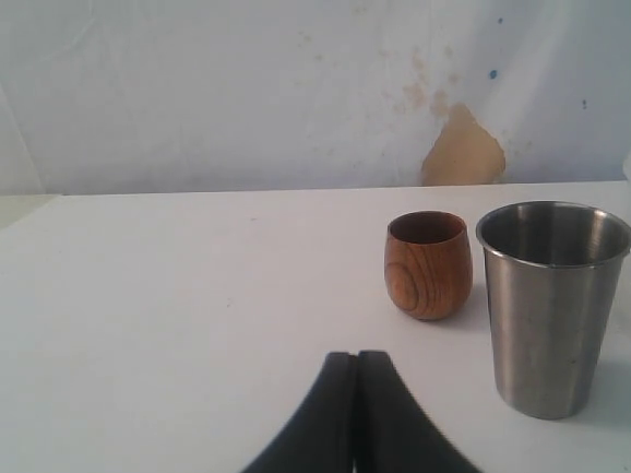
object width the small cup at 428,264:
71 millimeters
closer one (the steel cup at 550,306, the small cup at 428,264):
the steel cup
